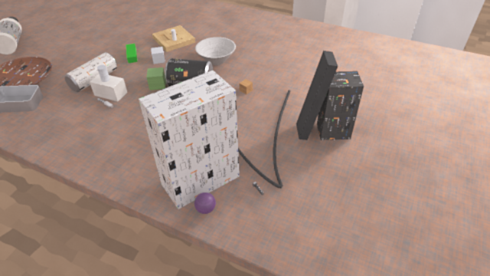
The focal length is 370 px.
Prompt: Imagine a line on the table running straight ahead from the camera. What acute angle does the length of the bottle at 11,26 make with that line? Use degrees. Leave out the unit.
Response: 15

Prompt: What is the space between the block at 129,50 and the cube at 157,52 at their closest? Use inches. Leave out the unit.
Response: 2

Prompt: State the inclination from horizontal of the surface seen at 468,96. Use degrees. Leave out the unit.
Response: 0

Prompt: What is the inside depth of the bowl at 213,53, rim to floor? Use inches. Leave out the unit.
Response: 2

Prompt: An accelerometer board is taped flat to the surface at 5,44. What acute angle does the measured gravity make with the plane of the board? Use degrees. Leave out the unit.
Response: 0

